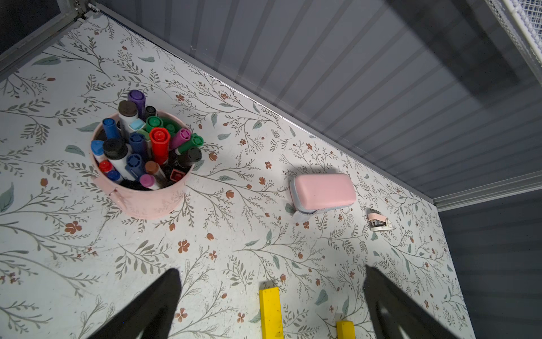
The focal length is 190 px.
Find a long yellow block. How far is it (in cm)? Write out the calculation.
Location: (270, 300)
Edges: (260, 314), (281, 312)
Size in pixels = sqrt((281 - 260)**2 + (314 - 312)**2) = 21 px
True size ~ 3.1 cm
Distance from the camera = focal length * true size / size in pixels = 190 * 3.1 / 21 = 28.0 cm
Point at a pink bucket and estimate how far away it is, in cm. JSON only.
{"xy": [142, 204], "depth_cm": 20.3}
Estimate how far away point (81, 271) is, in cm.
21.5
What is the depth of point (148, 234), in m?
0.258
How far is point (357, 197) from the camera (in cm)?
50.4
